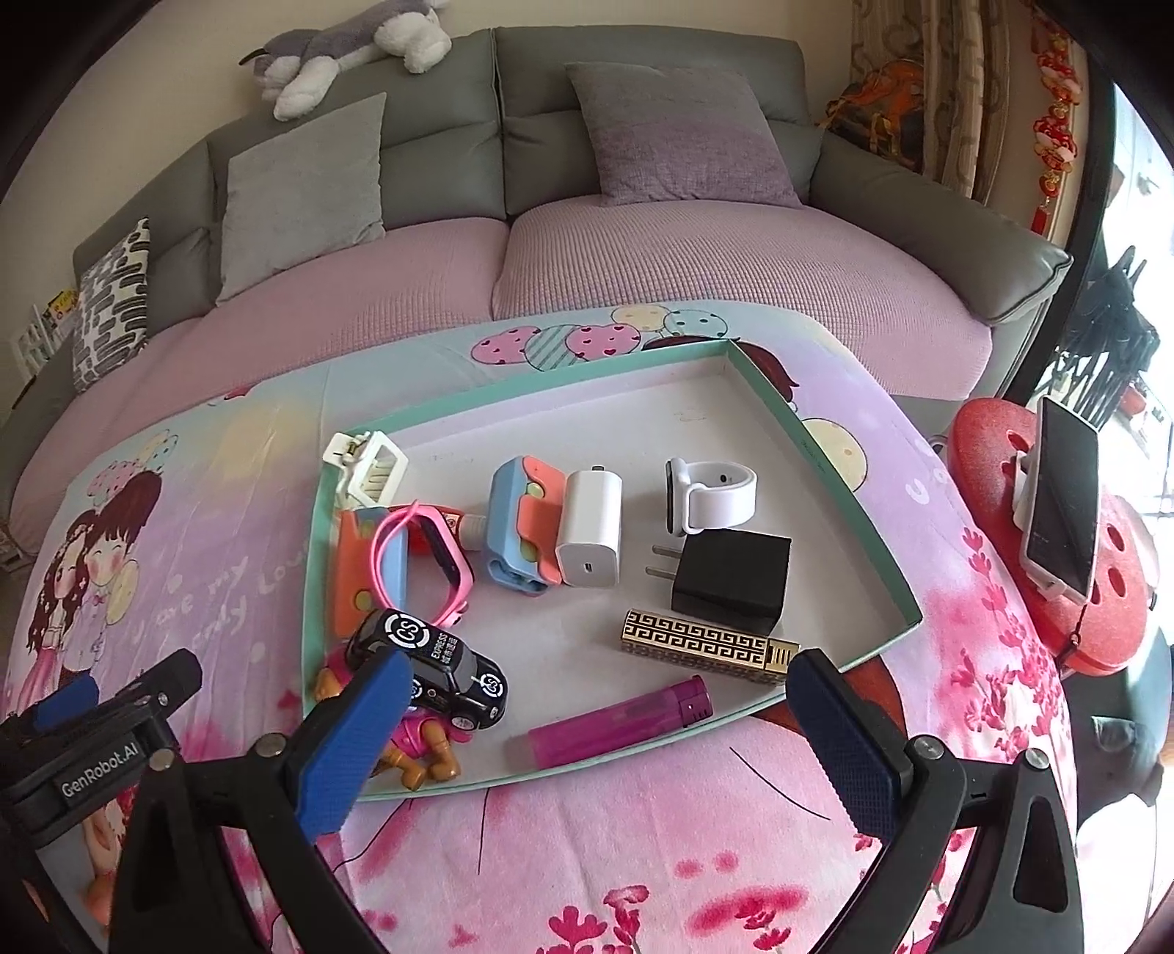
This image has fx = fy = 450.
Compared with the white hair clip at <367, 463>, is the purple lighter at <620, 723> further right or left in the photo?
Right
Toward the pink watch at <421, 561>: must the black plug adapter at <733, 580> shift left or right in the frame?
Left
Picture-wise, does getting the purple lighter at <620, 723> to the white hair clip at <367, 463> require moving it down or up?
Up
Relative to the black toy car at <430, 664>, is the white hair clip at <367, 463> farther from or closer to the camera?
Farther
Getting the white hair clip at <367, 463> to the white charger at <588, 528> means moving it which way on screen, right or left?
Right
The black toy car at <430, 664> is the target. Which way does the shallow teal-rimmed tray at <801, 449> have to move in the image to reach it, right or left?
Left
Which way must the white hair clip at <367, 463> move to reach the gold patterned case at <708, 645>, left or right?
Right
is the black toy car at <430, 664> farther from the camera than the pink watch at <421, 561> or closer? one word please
Closer
